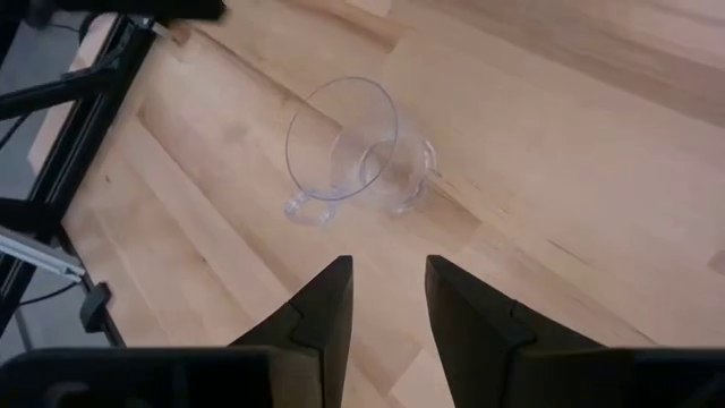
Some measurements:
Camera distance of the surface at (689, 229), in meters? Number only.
0.195
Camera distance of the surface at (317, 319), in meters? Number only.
0.068
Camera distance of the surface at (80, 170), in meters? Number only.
0.510
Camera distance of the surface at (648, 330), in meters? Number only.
0.197
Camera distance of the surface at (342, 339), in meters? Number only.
0.081
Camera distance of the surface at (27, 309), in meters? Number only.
0.525
